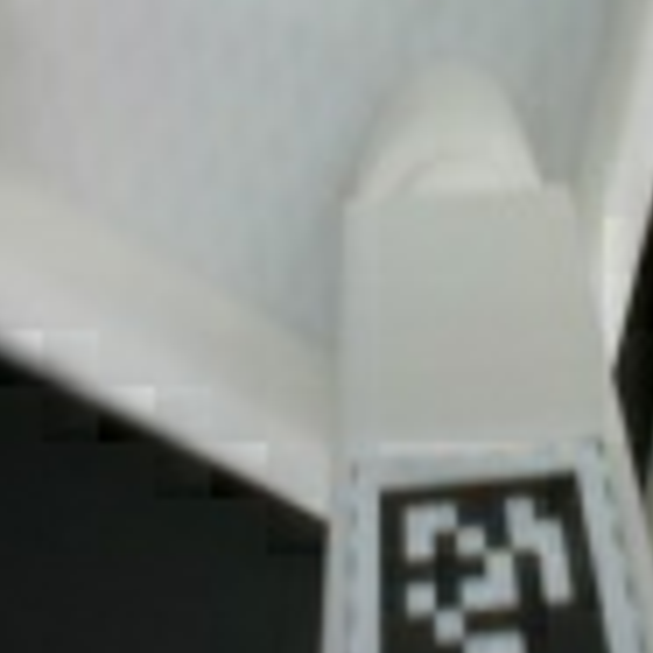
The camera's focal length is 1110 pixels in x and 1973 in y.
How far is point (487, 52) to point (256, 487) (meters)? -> The distance is about 0.062 meters.
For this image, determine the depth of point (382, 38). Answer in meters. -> About 0.189 meters.
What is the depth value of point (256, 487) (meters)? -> Looks like 0.207 meters.
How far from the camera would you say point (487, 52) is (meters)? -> About 0.188 meters from the camera.
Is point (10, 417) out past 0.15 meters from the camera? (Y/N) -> Y
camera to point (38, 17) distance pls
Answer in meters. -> 0.193 meters from the camera.
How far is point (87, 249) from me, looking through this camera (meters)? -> The depth is 0.195 meters.
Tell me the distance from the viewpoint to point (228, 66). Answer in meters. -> Depth: 0.192 meters.
